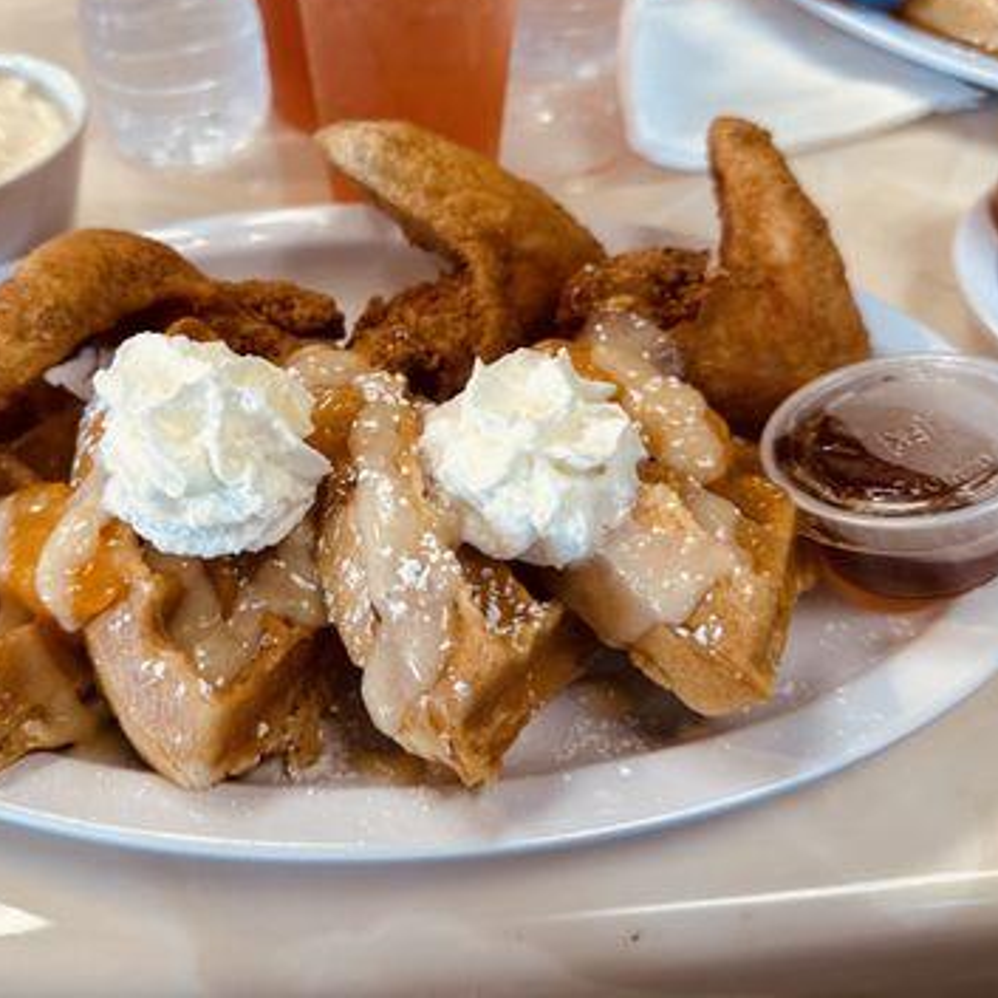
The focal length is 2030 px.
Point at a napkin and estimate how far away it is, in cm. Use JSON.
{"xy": [759, 72], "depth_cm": 71.3}
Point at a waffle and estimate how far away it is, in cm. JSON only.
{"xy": [433, 606], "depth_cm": 43.5}
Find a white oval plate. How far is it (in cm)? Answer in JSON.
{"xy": [337, 818], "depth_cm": 42.6}
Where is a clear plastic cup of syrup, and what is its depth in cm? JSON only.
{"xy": [917, 470], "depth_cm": 47.9}
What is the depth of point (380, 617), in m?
0.438
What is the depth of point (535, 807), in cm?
43.0
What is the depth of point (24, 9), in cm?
78.2
